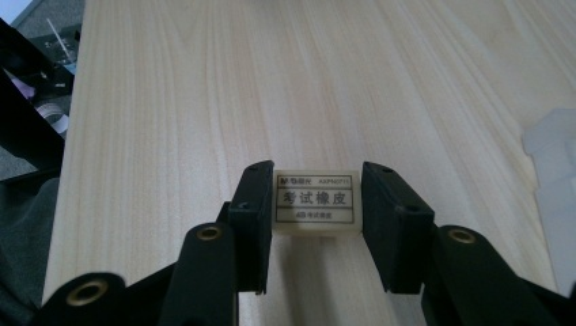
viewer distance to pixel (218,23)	19 cm
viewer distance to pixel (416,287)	7 cm
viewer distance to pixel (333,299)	12 cm
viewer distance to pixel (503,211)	13 cm
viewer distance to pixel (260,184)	8 cm
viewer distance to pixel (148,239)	13 cm
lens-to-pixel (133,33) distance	19 cm
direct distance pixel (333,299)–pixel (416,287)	5 cm
